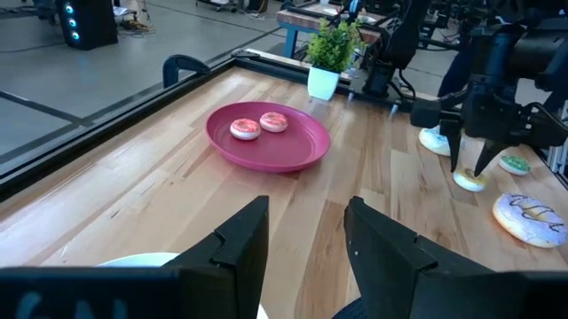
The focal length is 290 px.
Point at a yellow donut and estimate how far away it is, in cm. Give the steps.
Pixel: (469, 181)
Edges: (454, 173), (483, 186)
Apparent size = sqrt((483 - 454)^2 + (186 - 173)^2) = 32 px
True size: about 4.9 cm
Distance from the camera = focal length * true size / apparent size = 290 * 4.9 / 32 = 44.4 cm
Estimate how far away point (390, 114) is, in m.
0.668
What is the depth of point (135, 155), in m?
0.396
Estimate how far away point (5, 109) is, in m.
2.023
